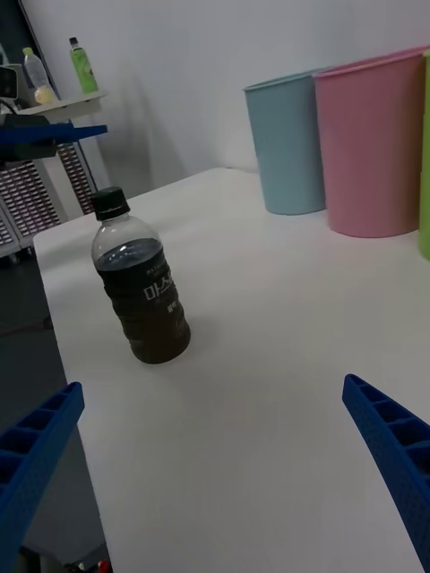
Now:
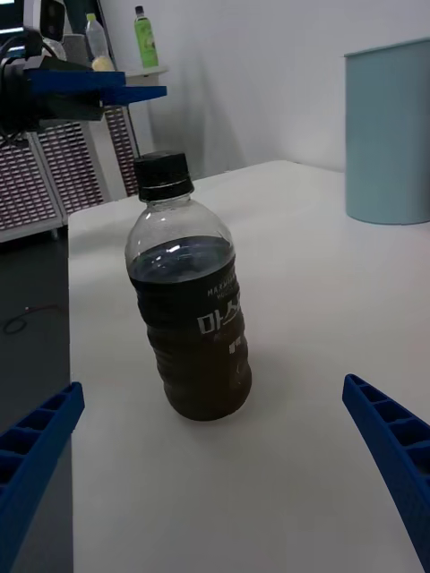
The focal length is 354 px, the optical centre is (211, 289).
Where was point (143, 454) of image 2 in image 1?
[121, 389]
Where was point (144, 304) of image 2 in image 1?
[108, 286]
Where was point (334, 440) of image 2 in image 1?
[243, 358]
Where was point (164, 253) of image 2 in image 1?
[117, 252]
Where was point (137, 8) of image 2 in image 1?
[71, 39]
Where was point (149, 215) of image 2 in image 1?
[104, 228]
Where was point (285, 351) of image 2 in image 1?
[214, 313]
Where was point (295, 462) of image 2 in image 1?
[218, 374]
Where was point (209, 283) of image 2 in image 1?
[147, 266]
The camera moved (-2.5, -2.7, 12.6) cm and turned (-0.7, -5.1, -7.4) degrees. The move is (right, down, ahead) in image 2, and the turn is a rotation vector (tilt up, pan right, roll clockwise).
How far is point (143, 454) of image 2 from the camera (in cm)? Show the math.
Match in image 1: (121, 389)
Lens distortion: small
Without the rotation = (121, 389) rotated by (0.7, 5.1, 7.4) degrees = (143, 372)
Disparity in y = 372 - 454 = -82 px
Pixels from centre = 372 - 289 = 83 px
Depth = (focal length * move down - pixels from centre * move ahead) / disparity = (354 * (-2.7) - 83 * 12.6) / (-82) = (-955.8 - 1045.8) / (-82) = -2001.6 / (-82) = 24.4 cm
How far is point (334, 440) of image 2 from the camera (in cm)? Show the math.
Match in image 1: (243, 358)
Lens distortion: small
Without the rotation = (243, 358) rotated by (0.7, 5.1, 7.4) degrees = (266, 360)
Disparity in y = 360 - 440 = -80 px
Pixels from centre = 360 - 289 = 71 px
Depth = (focal length * move down - pixels from centre * move ahead) / disparity = (354 * (-2.7) - 71 * 12.6) / (-80) = (-955.8 - 894.6) / (-80) = -1850.4 / (-80) = 23.1 cm
